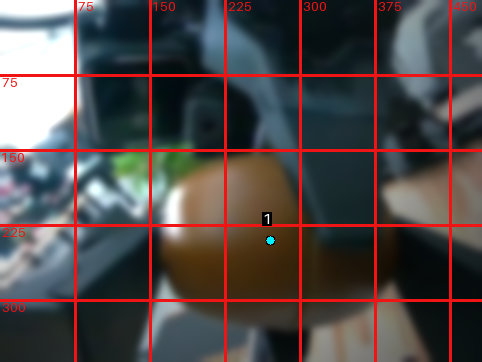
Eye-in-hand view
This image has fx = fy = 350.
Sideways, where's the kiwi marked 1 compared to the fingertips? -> left: 0.6 cm
